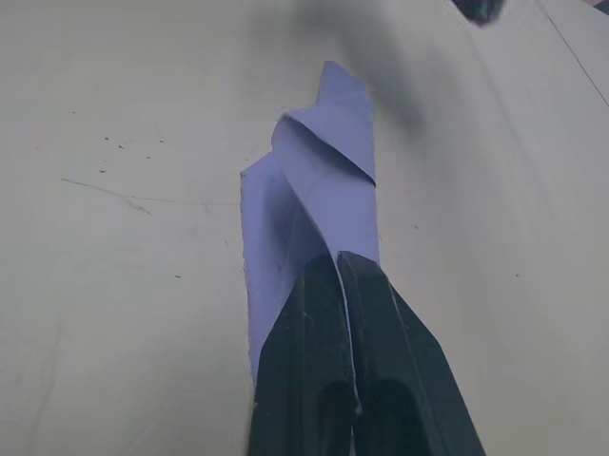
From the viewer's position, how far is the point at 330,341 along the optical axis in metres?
0.06

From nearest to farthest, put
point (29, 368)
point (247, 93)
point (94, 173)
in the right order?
point (29, 368)
point (94, 173)
point (247, 93)

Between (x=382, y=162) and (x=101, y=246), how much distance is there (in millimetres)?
105

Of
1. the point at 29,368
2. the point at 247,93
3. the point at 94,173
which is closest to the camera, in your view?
the point at 29,368

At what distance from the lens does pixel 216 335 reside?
9.3cm

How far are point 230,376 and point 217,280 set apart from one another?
0.083ft

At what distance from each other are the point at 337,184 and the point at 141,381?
80 mm

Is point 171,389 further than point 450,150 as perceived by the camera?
No

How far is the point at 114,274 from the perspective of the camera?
93mm

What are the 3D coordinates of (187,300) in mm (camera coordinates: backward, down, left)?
(-95, 19, 30)

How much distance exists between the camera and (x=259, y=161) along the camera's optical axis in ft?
0.41

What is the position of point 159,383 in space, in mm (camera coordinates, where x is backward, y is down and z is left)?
(-83, 36, 33)

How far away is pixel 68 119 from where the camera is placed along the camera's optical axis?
0.11 m

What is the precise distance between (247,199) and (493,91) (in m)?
0.19

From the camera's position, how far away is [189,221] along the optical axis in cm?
10.8

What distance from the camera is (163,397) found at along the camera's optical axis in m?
0.08

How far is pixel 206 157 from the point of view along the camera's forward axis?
0.12 meters

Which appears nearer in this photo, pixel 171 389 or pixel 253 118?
pixel 171 389

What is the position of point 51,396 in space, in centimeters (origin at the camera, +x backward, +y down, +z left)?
(-7.6, 3.6, 5.2)

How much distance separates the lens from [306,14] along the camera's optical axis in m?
0.20

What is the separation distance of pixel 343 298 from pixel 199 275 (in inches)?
1.78

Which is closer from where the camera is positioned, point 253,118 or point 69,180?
point 69,180
